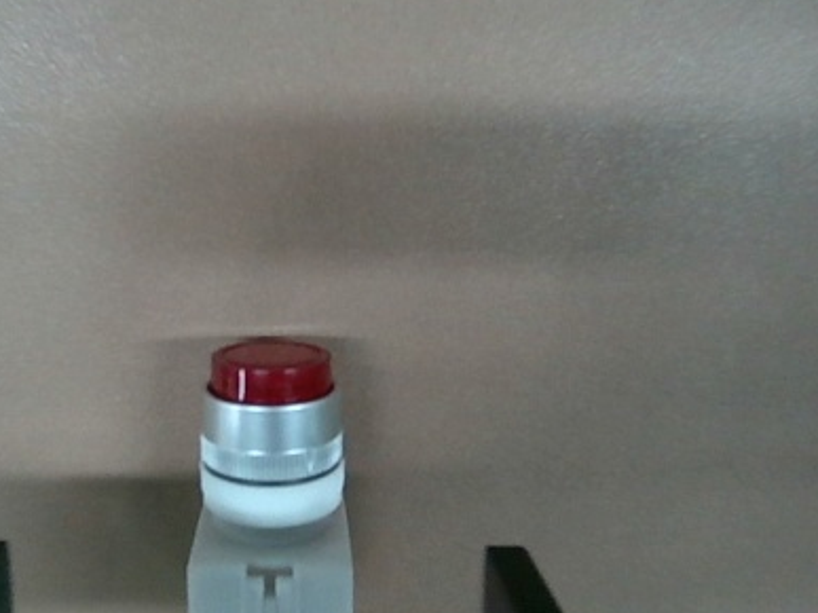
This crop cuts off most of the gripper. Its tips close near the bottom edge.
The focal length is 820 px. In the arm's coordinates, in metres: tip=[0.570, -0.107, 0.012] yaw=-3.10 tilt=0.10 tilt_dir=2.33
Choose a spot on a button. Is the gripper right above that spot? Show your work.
Button: at (271, 508)
Where the gripper would land: (246, 593)
Error right in the image ≈ 0.005 m
Error up in the image ≈ 0.022 m
Image right, in the arm's axes = (cos(yaw), sin(yaw)) = (cos(-3.10), sin(-3.10)) = (-0.999, -0.042)
Image up, in the arm's axes = (-sin(yaw), cos(yaw)) = (0.042, -0.999)
Move = error right · image right + error up · image up = 0.005 · (-0.999, -0.042) + 0.022 · (0.042, -0.999) = (-0.004, -0.022) m
New position = tip + move = (0.570, -0.107) + (-0.004, -0.022) = (0.566, -0.129) m
Distance to move = √((-0.004)² + (-0.022)²) = 0.022 m
Lined up (within 0.02 m)? 0.022 ≥ 0.02, so no
